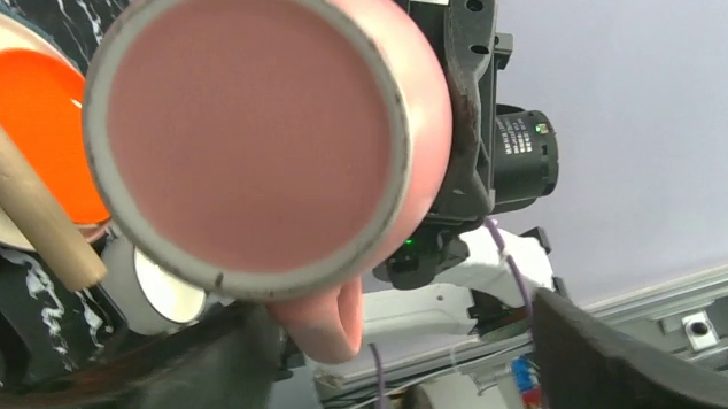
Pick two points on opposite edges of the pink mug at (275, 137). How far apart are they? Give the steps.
Real size ≈ 6.1 cm
Opposite edges: (98, 49), (425, 213)
Apparent size = √((425 − 98)² + (213 − 49)²) = 366 px
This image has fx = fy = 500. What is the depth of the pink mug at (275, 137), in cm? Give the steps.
Depth = focal length × real size / apparent size = 500 × 6.1 / 366 = 8.3 cm
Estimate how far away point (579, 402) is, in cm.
10.2
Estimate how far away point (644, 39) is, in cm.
69.2
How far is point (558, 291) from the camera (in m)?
0.504
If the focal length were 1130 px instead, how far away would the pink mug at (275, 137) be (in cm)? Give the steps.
Depth = focal length × real size / apparent size = 1130 × 6.1 / 366 = 18.8 cm
